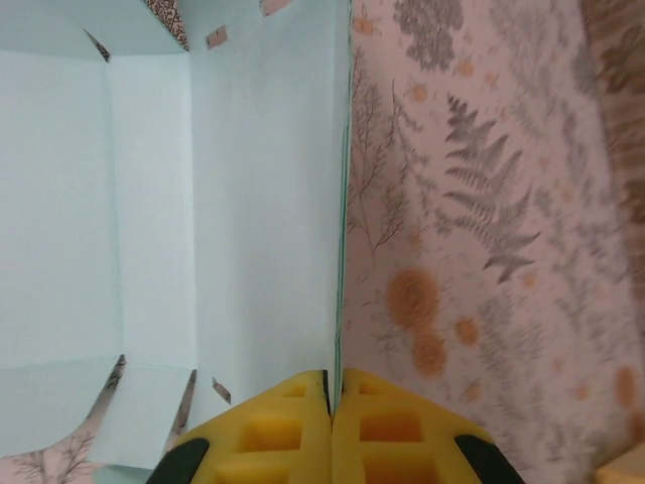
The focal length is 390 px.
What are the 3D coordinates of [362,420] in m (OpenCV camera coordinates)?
(0.006, 0.031, 0.068)

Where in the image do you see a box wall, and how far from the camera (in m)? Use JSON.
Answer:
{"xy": [253, 202], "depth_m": 0.137}

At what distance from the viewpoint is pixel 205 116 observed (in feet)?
0.56

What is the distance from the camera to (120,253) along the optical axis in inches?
7.48

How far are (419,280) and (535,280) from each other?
0.12 m

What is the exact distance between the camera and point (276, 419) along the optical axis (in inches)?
2.75

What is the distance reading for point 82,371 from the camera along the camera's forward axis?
7.17 inches

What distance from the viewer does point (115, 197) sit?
7.35 inches

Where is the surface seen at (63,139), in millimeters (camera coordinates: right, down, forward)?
(-118, -46, 176)

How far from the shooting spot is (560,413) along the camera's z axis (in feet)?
1.10

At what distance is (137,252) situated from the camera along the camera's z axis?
0.625 ft

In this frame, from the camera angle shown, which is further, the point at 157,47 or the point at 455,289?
the point at 455,289

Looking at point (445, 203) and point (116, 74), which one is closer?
point (116, 74)

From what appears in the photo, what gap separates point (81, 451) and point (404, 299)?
0.20m

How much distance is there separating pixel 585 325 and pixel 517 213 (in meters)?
0.13

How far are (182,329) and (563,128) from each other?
37.6 centimetres

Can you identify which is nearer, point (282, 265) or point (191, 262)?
point (282, 265)

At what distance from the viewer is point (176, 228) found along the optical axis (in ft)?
0.62
